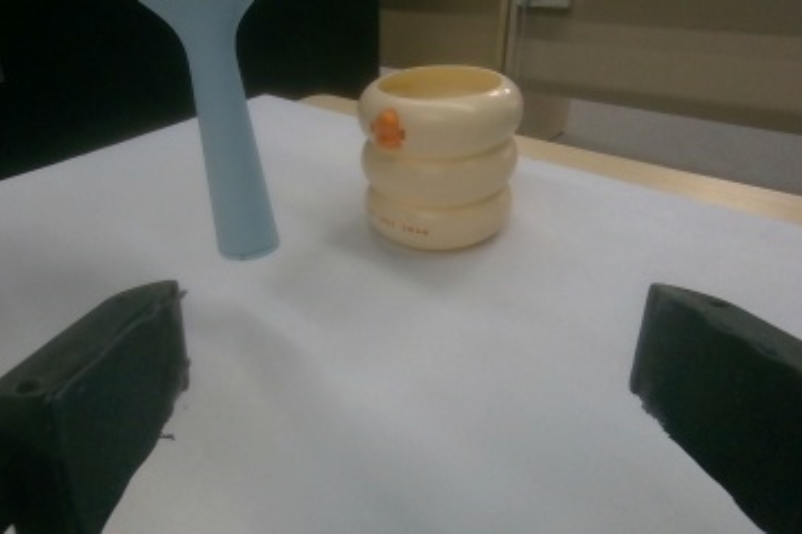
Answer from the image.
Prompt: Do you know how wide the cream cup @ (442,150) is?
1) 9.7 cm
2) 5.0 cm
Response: 1

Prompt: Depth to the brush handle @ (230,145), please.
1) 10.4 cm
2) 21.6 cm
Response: 2

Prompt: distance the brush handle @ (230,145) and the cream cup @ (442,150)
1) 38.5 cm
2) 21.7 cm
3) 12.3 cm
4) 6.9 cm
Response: 3

